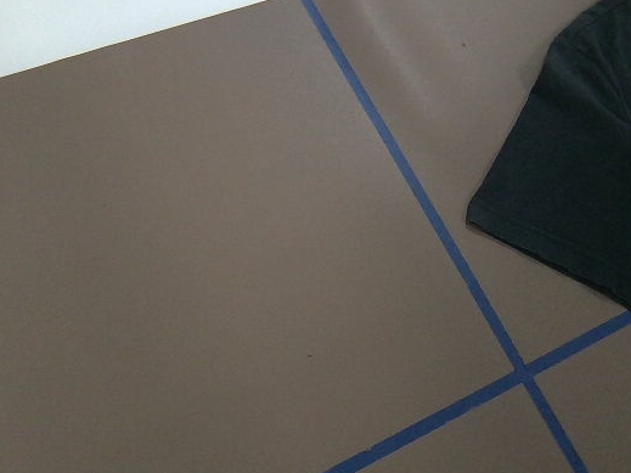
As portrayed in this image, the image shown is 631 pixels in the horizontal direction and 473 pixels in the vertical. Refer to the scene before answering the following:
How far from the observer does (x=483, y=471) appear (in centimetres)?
40.8

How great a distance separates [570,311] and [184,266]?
309 millimetres

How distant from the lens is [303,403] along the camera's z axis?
0.410 meters

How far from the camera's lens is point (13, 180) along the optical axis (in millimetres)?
444

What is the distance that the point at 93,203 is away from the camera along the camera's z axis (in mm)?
446

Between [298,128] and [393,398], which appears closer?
[393,398]

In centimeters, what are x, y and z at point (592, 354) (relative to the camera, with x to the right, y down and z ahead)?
(21.7, 9.2, 44.8)

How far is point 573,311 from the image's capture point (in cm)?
45.9

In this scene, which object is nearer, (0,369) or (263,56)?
(0,369)

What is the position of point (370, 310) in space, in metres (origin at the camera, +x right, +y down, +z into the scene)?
(0.042, 0.057, 0.440)

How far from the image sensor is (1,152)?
45.2 centimetres

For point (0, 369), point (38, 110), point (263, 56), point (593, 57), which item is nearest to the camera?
point (0, 369)

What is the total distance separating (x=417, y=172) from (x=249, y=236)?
0.156 metres

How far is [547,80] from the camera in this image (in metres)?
0.537

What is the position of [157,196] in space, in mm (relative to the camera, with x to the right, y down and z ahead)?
(-128, -32, 455)

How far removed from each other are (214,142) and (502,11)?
0.323 meters

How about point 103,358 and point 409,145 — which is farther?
point 409,145

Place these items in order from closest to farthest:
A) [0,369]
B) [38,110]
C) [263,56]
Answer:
1. [0,369]
2. [38,110]
3. [263,56]

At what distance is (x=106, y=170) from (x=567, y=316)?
0.390m

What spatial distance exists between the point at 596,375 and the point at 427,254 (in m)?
0.157

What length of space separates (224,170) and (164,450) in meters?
0.218

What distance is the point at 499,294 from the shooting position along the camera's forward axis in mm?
457

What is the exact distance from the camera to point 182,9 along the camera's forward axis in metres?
0.647
